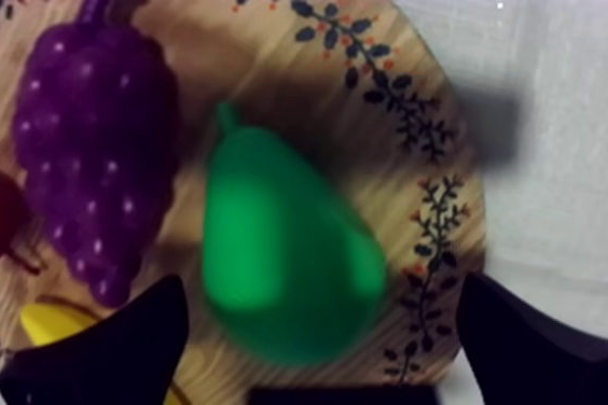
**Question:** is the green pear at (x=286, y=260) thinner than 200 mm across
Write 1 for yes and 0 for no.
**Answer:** 1

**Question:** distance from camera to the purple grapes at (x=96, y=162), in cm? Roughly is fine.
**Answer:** 13 cm

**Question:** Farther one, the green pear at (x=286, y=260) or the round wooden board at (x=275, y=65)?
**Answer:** the round wooden board

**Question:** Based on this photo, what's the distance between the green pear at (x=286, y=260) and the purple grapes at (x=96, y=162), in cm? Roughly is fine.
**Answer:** 7 cm

